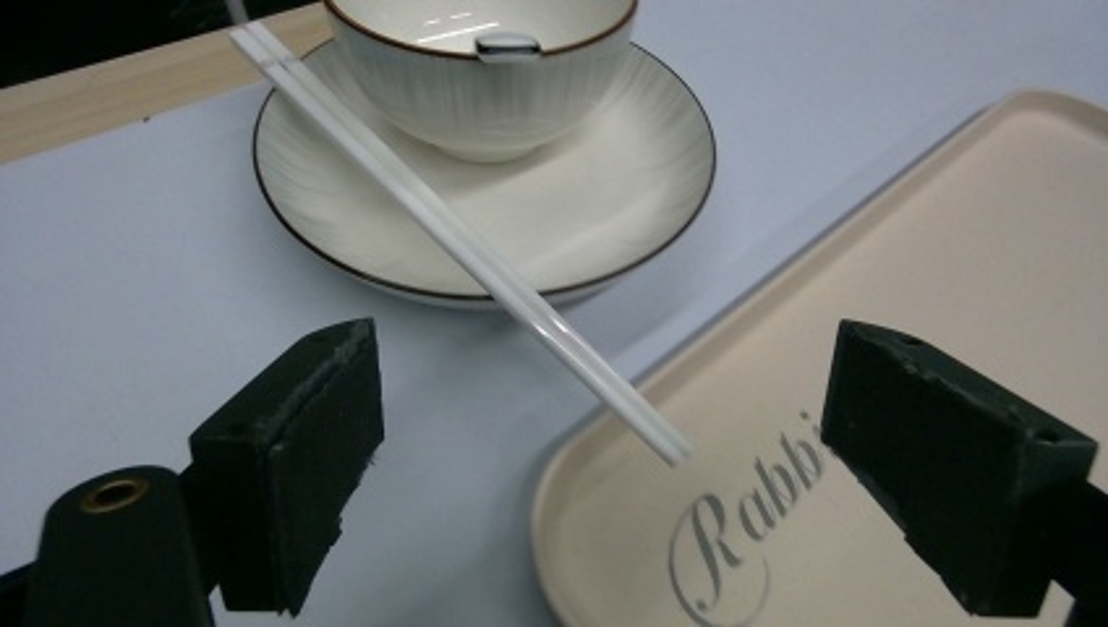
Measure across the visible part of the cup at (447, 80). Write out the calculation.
Physical size ≈ 9.3 cm
Edge pixels: (356, 80), (612, 80)
Size in pixels = 612 - 356 = 256 px
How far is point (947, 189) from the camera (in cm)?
27.3
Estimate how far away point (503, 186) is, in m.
0.240
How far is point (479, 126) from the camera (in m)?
0.199
